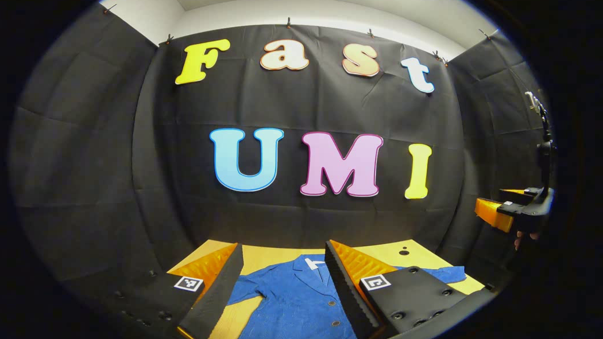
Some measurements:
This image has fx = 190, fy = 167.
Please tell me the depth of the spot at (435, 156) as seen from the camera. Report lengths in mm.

Its depth is about 803mm.

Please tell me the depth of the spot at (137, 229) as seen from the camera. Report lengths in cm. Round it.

Somewhere near 61cm.

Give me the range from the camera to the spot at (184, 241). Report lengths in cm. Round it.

It's about 84cm away.

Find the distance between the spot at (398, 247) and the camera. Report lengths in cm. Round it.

Roughly 79cm.

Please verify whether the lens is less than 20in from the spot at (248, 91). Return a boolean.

False

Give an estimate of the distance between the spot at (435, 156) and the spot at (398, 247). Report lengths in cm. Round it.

That's roughly 58cm.

